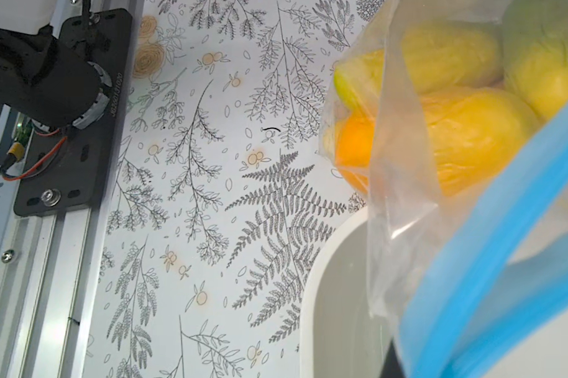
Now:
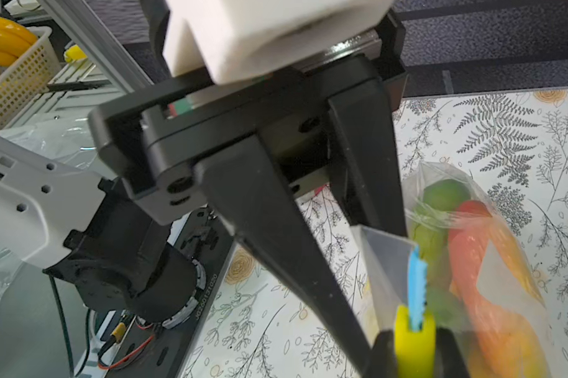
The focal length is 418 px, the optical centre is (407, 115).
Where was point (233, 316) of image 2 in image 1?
[156, 103]
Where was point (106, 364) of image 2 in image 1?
[15, 175]
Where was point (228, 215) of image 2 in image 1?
moved
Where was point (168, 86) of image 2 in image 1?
moved
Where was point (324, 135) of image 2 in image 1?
moved
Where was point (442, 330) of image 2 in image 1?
on the gripper
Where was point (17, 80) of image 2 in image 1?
out of view
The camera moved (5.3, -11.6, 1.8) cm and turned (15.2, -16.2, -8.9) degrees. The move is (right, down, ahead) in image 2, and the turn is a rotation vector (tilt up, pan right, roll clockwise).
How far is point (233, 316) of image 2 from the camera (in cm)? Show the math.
In image 1: (156, 103)
Lens distortion: small, but non-square pixels can throw off triangulation
Depth by eye ~ 41.7 cm
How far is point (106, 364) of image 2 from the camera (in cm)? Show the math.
In image 1: (15, 175)
Lens distortion: small, but non-square pixels can throw off triangulation
Depth by eye ~ 40.5 cm
